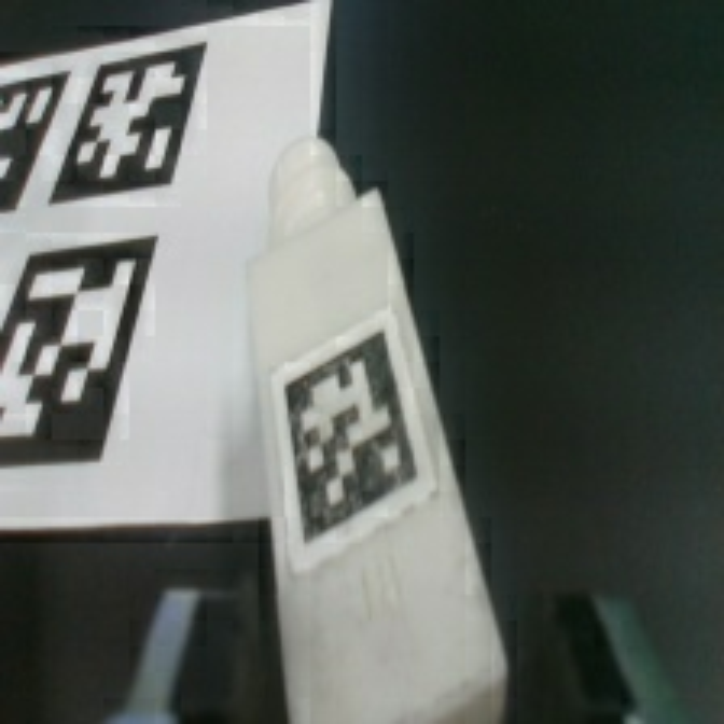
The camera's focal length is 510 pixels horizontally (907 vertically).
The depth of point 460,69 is 16.9 cm.
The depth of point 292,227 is 11.5 cm.
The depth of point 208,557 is 11.9 cm.
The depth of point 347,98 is 17.4 cm.
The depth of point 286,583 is 7.9 cm.
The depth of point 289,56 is 18.9 cm.
